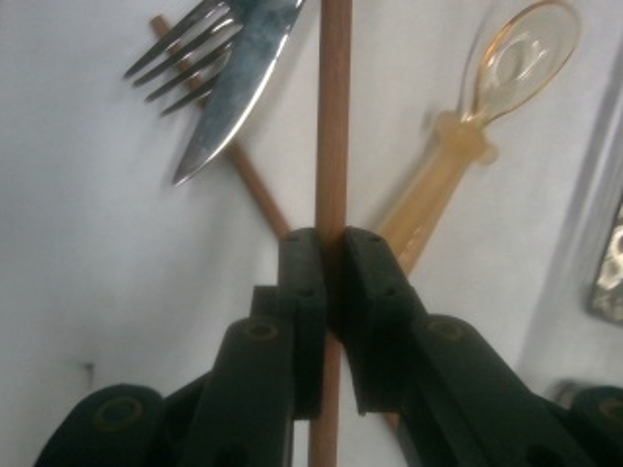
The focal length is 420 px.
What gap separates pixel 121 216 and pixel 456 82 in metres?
0.129

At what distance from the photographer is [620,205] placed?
0.621 ft

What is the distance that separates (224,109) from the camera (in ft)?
0.425

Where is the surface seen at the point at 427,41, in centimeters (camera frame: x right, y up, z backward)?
(4.2, 7.0, -15.5)

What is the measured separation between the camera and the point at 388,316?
71mm

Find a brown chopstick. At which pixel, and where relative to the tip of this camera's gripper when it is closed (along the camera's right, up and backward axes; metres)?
[331,117], offset (0.001, 0.030, 0.028)

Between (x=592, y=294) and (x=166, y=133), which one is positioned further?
(x=592, y=294)

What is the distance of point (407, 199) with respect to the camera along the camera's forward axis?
0.155 m

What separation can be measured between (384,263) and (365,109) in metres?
0.087

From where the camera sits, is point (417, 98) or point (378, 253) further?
point (417, 98)

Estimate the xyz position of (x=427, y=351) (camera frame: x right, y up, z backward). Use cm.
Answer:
(1.7, -1.7, -6.3)

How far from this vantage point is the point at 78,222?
130 millimetres

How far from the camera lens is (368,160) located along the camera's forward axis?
15.6cm

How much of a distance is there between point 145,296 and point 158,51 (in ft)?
0.260

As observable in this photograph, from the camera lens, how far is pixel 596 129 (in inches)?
7.23

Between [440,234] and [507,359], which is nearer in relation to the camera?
[440,234]

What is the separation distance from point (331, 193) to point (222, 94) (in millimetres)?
63

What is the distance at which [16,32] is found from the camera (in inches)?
4.60
